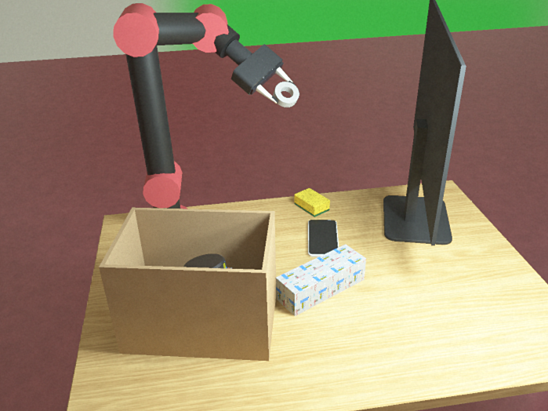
> Would you say the monitor near <430, 140> sits under 0.69 m away from the camera? Answer yes or no.
no
> Which of the two, the spot at <179, 347> or the phone near <322, 237>, is further from the camera?
the phone near <322, 237>
> Guess how far the spot at <335, 256> is from the lens. I need it in meters.
approximately 1.23 m
> How far away does the spot at <320, 205> sit from the point where this was shot (meters)?
approximately 1.48 m
> farther from camera: the spot at <233, 304> than the sponge near <312, 202>? Answer yes or no.
no
> What's the range from the camera to the spot at <157, 276> (meters)?
approximately 0.96 m
> Taking 0.66 m as the threshold, is the spot at <218, 347> beyond it from the camera? Answer yes or no.
yes
